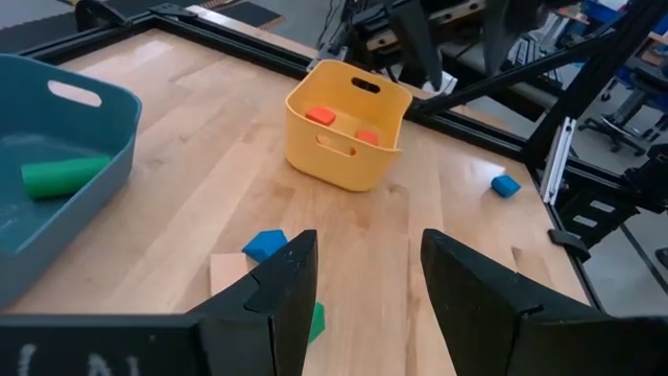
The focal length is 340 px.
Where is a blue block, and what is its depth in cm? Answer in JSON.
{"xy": [269, 240], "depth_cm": 30.0}
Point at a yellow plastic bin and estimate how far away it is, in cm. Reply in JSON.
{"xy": [367, 100], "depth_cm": 52.5}
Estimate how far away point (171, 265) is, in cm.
27.4
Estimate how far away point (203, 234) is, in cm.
30.4
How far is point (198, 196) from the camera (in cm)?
33.5
